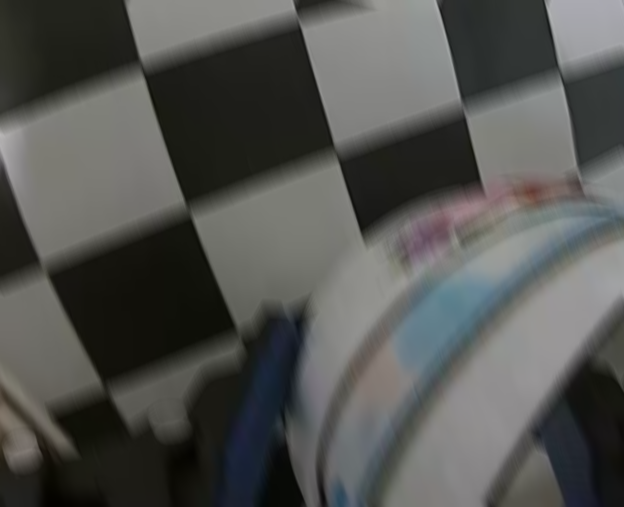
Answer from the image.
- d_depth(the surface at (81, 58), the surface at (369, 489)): 1.5 inches
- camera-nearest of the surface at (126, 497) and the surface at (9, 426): The surface at (126, 497)
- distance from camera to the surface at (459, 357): 3.0 inches
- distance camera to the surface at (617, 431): 3.0 inches
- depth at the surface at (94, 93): 4.7 inches
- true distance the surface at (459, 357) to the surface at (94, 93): 4.0 inches
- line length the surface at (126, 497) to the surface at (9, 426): 1.7 inches
